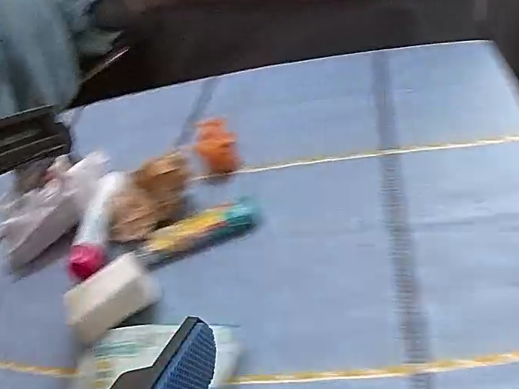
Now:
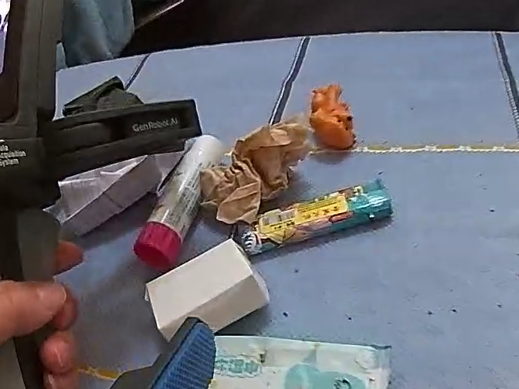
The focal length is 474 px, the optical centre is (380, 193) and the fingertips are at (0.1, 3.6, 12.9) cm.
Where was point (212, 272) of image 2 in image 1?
[111, 281]
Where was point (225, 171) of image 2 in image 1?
[124, 199]
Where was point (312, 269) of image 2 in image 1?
[194, 271]
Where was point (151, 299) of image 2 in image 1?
[67, 306]
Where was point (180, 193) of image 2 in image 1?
[95, 220]
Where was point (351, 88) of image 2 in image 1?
[237, 118]
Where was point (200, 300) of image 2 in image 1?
[98, 303]
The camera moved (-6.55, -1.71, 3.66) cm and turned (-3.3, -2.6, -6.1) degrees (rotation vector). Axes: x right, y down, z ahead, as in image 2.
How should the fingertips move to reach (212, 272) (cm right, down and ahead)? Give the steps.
In image 1: (111, 281)
Lens distortion: too large to triangulate
Depth: about 19.8 cm
Right of the camera: about -7.4 cm
Down from the camera: about 3.5 cm
Offset = (right, down, depth) - fingertips = (-7.4, 3.5, 19.8) - (0.1, 3.6, 12.9) = (-7.5, -0.1, 6.9) cm
Between the fingers? no
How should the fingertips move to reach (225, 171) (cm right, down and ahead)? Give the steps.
In image 1: (124, 199)
Lens distortion: too large to triangulate
Depth: about 24.7 cm
Right of the camera: about -8.3 cm
Down from the camera: about -1.2 cm
Offset = (right, down, depth) - fingertips = (-8.3, -1.2, 24.7) - (0.1, 3.6, 12.9) = (-8.4, -4.8, 11.8) cm
Between the fingers? no
